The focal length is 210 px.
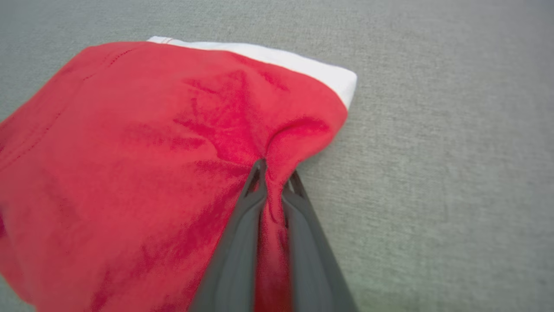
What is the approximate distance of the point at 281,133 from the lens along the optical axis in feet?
0.365

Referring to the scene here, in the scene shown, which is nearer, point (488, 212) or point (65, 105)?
point (488, 212)

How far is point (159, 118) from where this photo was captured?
0.403 feet

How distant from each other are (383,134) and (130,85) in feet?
0.541

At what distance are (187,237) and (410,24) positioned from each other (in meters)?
0.215

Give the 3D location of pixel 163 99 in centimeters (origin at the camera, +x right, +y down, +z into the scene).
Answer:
(-6.8, -3.3, 12.8)

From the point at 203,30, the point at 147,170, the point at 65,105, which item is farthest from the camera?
the point at 203,30

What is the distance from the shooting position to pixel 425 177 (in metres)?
0.110

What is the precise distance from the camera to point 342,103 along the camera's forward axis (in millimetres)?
117

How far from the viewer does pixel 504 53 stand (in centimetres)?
14.3

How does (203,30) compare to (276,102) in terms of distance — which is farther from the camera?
(203,30)

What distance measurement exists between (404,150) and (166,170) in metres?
0.132

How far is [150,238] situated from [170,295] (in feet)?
0.094

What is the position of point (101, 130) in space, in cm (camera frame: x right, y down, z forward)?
(-10.6, -1.4, 12.6)

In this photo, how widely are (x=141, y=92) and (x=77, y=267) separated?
0.104 metres

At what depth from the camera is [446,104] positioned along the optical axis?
128 mm

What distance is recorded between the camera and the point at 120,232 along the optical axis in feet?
0.348

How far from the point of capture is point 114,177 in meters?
0.117

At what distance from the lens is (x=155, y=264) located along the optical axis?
0.101 meters

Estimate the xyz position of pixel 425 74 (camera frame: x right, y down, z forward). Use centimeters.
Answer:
(10.0, -5.3, 13.9)

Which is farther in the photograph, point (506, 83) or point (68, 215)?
point (506, 83)

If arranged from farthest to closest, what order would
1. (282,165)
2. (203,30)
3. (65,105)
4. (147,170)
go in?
1. (203,30)
2. (65,105)
3. (147,170)
4. (282,165)

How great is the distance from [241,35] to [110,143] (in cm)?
12.2
